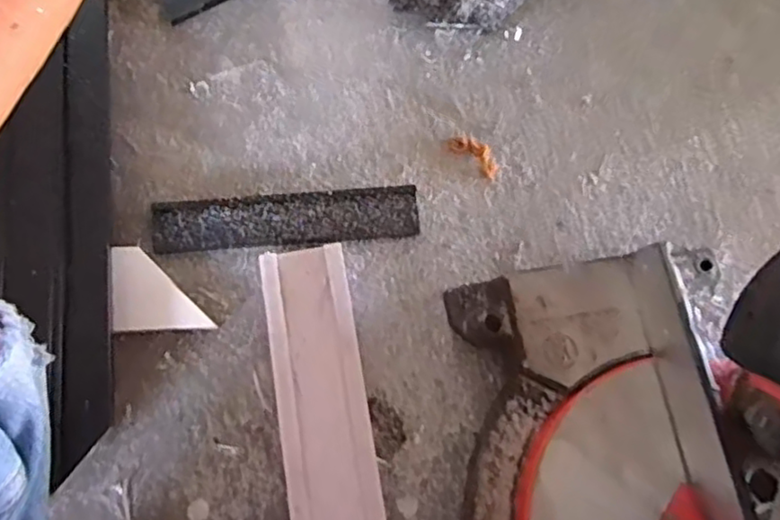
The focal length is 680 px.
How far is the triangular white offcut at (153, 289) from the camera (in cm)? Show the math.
Opposite edges: (110, 325), (217, 325)
Actual size ≈ 9.7 cm
Size in pixels = 217 − 110 = 107 px
Distance from the camera = focal length × actual size / size in pixels = 680 × 9.7 / 107 = 61.6 cm
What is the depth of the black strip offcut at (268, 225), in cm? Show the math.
Opposite edges: (150, 230), (419, 213)
Actual size ≈ 25.6 cm
Size in pixels = √((419 − 150)² + (230 − 213)²) = 270 px
Distance from the camera = focal length × actual size / size in pixels = 680 × 25.6 / 270 = 64.5 cm
